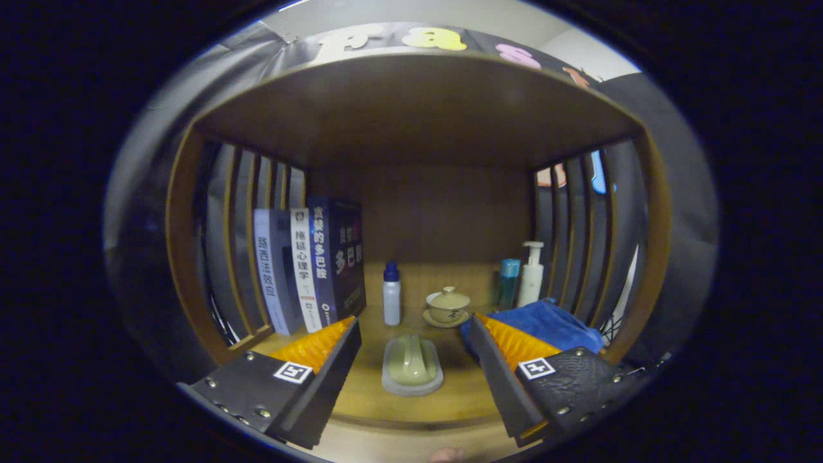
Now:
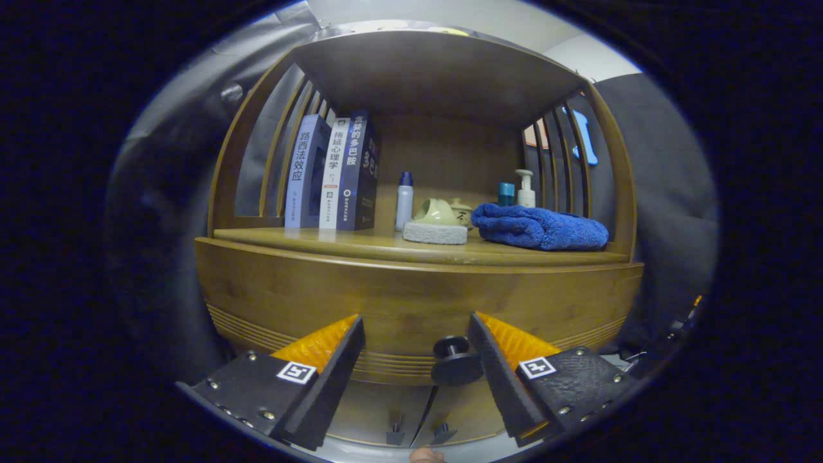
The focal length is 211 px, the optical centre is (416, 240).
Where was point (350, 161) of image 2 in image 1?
[319, 273]
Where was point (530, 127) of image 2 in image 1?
[545, 169]
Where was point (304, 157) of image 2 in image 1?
[270, 270]
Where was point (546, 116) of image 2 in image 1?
[569, 161]
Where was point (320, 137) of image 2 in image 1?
[281, 235]
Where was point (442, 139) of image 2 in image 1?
[435, 197]
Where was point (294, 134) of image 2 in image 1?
[250, 237]
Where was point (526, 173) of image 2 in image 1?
[535, 246]
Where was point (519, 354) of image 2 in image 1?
on the gripper
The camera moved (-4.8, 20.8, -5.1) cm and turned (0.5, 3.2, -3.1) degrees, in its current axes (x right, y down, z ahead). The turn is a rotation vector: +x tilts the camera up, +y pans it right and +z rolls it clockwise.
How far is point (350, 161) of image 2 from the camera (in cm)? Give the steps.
Same point in image 1: (319, 273)
Lens distortion: too large to triangulate
Depth ≈ 33.5 cm
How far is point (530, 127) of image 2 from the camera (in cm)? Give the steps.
Same point in image 1: (545, 169)
Lens distortion: too large to triangulate
Depth ≈ 45.0 cm
